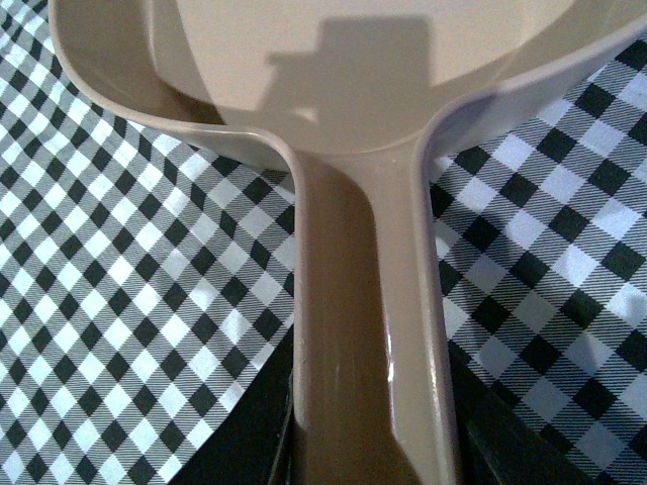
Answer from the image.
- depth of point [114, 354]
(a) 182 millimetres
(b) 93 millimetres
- a
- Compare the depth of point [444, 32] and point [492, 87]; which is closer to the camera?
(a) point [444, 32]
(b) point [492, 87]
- b
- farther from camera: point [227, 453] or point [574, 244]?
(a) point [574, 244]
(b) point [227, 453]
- a
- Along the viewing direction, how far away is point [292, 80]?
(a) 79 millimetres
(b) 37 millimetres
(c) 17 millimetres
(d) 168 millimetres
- d
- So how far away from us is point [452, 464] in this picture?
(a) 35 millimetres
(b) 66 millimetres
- b
